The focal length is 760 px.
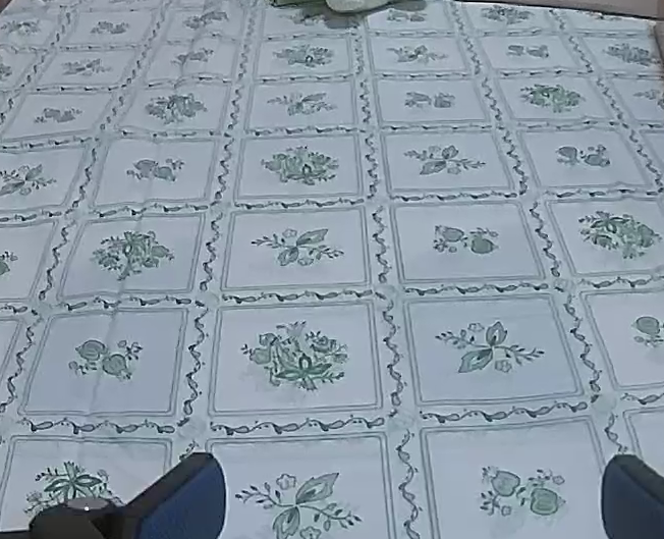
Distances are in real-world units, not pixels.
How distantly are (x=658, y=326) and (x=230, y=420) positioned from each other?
23.4 cm

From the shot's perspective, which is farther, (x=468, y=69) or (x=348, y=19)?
(x=348, y=19)

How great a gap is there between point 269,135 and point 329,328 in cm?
20.1

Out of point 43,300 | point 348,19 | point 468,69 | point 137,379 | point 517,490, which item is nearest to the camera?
point 517,490

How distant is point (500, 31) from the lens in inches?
26.79

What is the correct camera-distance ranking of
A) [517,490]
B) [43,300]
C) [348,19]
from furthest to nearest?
[348,19] → [43,300] → [517,490]

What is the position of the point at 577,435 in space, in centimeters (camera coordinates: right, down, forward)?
(11.6, 7.9, 34.4)

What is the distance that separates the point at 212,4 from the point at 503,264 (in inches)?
18.31

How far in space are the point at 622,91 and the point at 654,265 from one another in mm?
223

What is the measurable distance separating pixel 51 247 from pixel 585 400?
1.081 ft

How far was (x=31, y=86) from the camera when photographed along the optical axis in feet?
2.04

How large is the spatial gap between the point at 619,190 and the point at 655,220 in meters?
0.04

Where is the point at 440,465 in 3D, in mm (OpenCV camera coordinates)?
(49, 89, 337)

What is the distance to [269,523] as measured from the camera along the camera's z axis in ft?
1.05

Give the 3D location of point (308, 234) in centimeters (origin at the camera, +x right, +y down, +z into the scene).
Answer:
(-1.5, -2.1, 46.2)

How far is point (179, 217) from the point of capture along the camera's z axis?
47.8 centimetres

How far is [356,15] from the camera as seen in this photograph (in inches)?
28.06

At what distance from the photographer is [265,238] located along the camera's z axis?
18.16 inches

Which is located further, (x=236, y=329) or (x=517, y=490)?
(x=236, y=329)

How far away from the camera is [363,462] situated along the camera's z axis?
341 mm

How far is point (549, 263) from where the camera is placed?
0.43m

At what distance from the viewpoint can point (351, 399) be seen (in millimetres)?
366

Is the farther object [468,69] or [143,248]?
[468,69]
